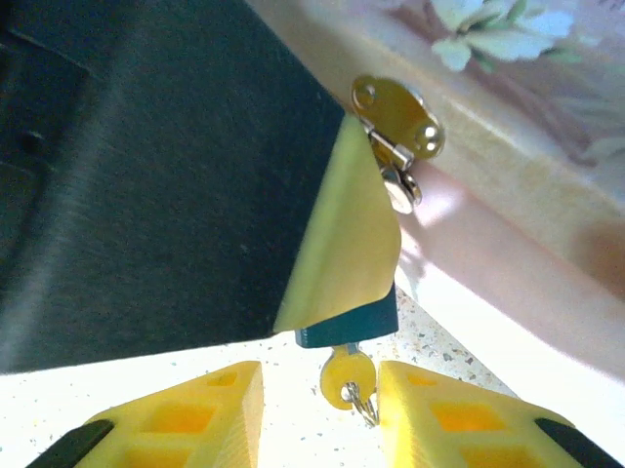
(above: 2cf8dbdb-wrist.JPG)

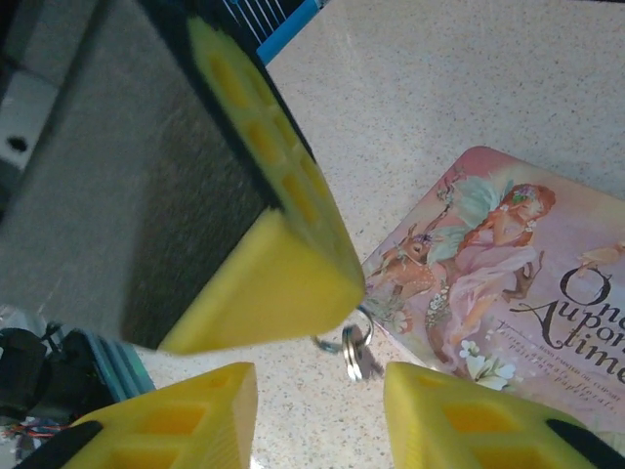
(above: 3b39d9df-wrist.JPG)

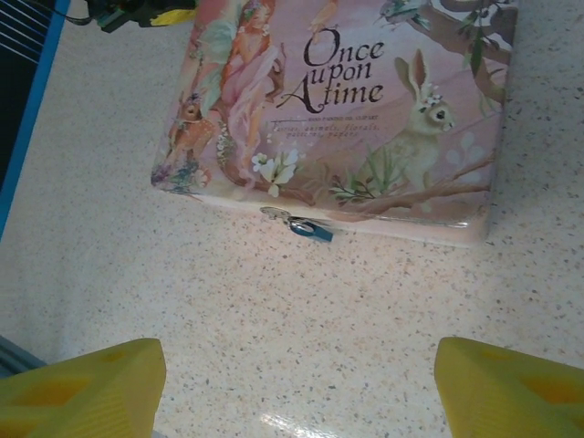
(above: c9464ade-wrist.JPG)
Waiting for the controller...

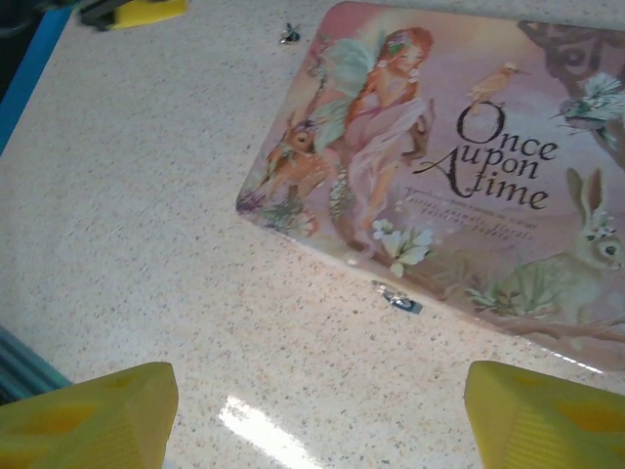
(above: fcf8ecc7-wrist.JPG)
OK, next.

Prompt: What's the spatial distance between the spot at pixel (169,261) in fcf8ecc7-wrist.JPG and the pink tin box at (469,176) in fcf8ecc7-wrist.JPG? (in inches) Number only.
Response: 11.7

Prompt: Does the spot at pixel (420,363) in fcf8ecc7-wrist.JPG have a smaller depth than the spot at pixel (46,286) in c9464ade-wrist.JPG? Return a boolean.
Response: true

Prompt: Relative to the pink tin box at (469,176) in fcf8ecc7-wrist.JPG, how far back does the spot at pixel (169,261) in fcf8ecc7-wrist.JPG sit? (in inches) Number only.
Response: 6.7

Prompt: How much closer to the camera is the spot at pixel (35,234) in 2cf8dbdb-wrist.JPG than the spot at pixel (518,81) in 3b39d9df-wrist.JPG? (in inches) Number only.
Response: 16.1

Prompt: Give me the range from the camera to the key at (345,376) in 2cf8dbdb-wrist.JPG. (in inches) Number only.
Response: 3.9

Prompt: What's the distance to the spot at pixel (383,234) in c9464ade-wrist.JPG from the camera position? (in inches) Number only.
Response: 10.8

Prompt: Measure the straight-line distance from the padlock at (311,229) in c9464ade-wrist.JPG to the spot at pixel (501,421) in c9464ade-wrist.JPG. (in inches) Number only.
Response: 7.9

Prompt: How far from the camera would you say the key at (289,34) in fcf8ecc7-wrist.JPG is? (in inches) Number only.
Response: 15.8

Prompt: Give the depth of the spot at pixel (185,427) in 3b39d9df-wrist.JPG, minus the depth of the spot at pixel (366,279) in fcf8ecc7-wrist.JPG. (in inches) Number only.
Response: -6.4

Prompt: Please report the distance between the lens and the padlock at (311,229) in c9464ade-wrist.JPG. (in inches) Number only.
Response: 10.3

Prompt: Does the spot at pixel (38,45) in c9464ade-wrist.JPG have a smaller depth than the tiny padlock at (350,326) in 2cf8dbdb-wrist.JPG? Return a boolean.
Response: false

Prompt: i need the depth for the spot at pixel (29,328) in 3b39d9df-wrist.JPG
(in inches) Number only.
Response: 23.5

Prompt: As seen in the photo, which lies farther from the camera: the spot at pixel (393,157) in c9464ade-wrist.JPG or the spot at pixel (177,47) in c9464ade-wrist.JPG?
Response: spot at pixel (177,47) in c9464ade-wrist.JPG

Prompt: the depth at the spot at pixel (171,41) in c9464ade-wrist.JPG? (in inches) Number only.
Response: 18.4

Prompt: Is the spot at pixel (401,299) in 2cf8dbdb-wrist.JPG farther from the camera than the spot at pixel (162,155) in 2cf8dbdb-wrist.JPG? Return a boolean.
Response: true

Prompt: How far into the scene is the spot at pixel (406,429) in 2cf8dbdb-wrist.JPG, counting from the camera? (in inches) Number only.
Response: 2.6

